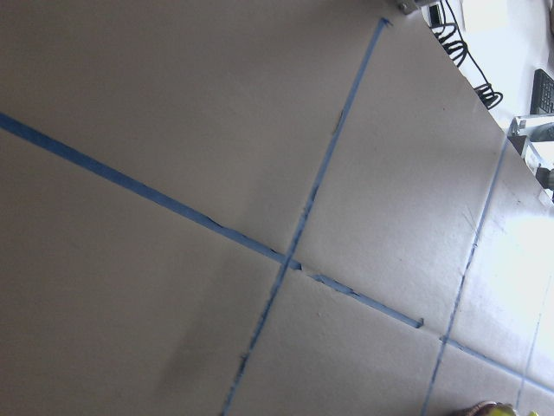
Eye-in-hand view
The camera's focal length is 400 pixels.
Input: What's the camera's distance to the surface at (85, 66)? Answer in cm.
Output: I'd estimate 31.2 cm.
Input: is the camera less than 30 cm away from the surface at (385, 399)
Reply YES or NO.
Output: NO
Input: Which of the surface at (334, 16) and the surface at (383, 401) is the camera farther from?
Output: The surface at (383, 401) is more distant.
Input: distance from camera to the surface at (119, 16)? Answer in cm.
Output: 32.5 cm from the camera.
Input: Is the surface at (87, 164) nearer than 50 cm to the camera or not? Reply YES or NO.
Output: YES
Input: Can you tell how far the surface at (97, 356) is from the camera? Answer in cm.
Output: Around 33.2 cm.
